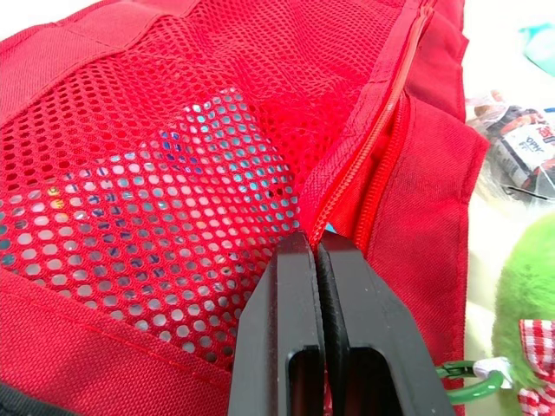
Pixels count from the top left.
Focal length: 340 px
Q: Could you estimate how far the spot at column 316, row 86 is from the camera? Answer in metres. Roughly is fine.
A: 0.14 m
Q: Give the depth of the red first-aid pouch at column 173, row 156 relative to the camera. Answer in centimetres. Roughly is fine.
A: 11 cm
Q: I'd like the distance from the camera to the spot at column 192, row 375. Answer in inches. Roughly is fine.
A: 3 in
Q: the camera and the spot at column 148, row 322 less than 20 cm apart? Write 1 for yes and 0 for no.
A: 1
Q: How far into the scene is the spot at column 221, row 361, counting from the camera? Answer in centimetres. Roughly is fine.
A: 8 cm
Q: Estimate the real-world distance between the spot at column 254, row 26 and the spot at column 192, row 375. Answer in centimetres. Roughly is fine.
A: 15 cm
